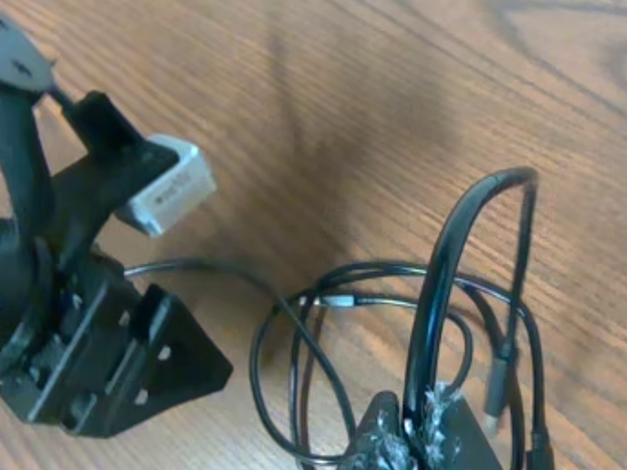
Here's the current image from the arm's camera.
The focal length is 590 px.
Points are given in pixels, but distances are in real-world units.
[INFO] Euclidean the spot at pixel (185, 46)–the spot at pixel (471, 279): 0.30 meters
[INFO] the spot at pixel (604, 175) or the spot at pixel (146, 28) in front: the spot at pixel (604, 175)
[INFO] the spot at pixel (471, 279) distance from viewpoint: 0.33 meters
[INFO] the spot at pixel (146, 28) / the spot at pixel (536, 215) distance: 0.35 meters
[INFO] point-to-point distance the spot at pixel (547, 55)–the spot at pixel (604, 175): 0.10 meters
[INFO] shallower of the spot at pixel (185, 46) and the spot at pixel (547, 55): the spot at pixel (547, 55)
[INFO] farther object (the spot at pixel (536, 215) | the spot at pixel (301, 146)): the spot at pixel (301, 146)
